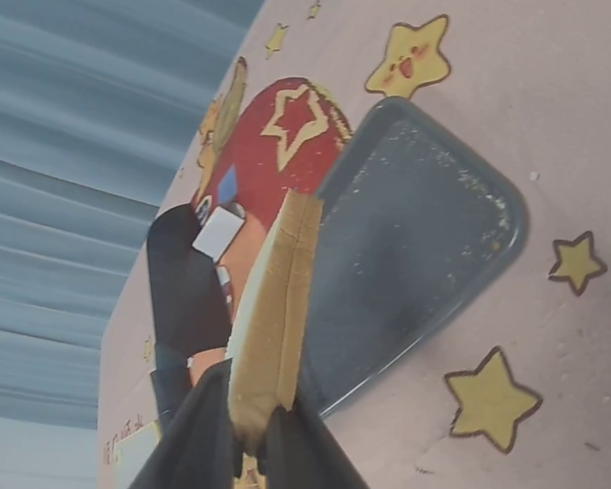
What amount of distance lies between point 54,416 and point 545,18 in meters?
3.761

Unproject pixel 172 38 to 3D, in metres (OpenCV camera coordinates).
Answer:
(-0.331, -0.519, 0.792)

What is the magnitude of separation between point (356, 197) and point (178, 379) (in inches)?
6.54

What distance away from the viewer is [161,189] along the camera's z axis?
44.20 inches

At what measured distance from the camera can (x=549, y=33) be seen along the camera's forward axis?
0.121 metres

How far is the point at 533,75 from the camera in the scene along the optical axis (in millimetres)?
127

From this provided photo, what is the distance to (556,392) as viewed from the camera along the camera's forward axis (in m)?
0.109

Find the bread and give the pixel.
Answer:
[277,313]

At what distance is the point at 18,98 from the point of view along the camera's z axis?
753 mm

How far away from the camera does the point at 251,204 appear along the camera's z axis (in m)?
0.308

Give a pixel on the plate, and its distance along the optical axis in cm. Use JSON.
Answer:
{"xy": [423, 233], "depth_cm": 16.0}

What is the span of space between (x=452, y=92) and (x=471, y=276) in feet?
0.285

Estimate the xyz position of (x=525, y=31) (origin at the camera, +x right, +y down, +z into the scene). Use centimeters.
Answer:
(9.8, -8.6, 13.0)

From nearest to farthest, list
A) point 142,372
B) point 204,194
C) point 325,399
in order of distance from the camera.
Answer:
1. point 325,399
2. point 204,194
3. point 142,372

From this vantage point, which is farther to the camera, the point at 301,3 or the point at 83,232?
the point at 83,232

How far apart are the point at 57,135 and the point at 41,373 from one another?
190.1 cm

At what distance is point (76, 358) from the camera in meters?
1.924

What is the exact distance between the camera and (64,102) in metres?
0.823

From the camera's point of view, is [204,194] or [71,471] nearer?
[204,194]
